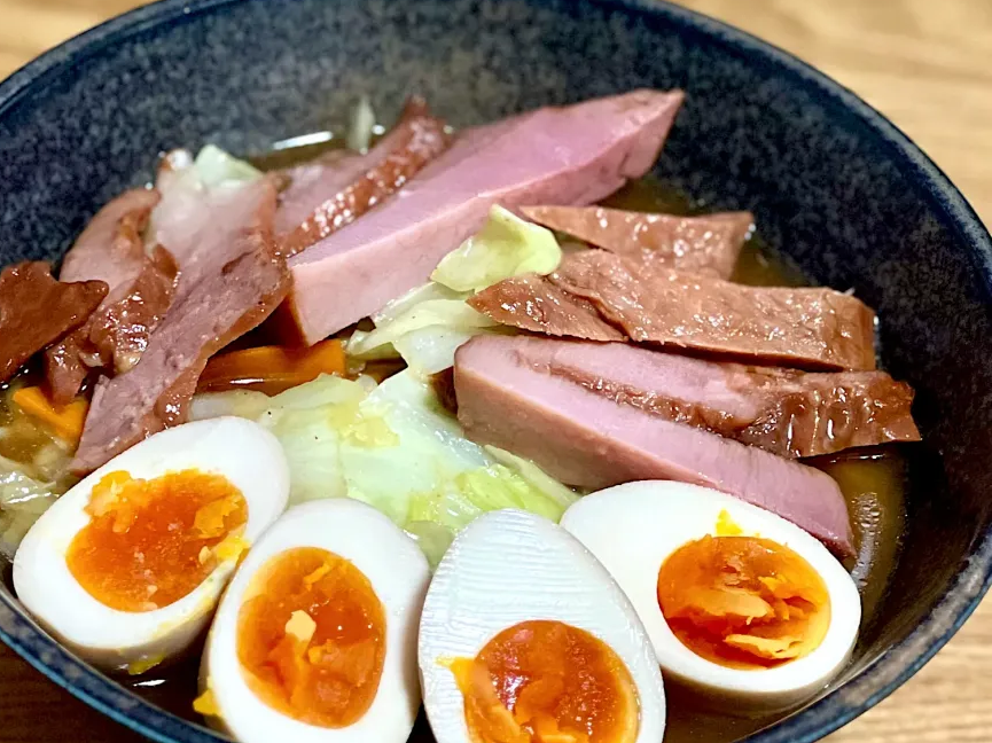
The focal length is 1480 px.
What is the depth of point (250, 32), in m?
0.329
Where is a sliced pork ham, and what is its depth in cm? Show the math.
Pixel: (734, 396)
Endpoints: (493, 344), (916, 430)
Apparent span = sqrt((916 - 493)**2 + (430 - 344)**2) = 432 px
Real span ~ 8.1 cm
Distance = focal length * real span / apparent span = 1480 * 8.1 / 432 = 27.8 cm
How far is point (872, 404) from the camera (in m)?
0.281
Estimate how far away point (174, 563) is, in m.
0.244
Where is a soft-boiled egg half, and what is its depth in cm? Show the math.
Pixel: (724, 592)
Endpoints: (588, 495), (838, 670)
Apparent span = sqrt((838 - 588)**2 + (670 - 495)**2) = 305 px
Real span ~ 5.1 cm
Distance = focal length * real span / apparent span = 1480 * 5.1 / 305 = 24.7 cm
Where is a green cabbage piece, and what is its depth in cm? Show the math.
Pixel: (391, 456)
Endpoints: (198, 398), (563, 511)
Apparent span = sqrt((563 - 198)**2 + (511 - 398)**2) = 382 px
Real span ~ 7.1 cm
Distance = focal length * real span / apparent span = 1480 * 7.1 / 382 = 27.5 cm
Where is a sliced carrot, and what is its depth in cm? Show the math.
Pixel: (273, 367)
Endpoints: (201, 376), (345, 358)
Apparent span = sqrt((345 - 201)**2 + (376 - 358)**2) = 145 px
Real span ~ 2.8 cm
Distance = focal length * real span / apparent span = 1480 * 2.8 / 145 = 28.6 cm
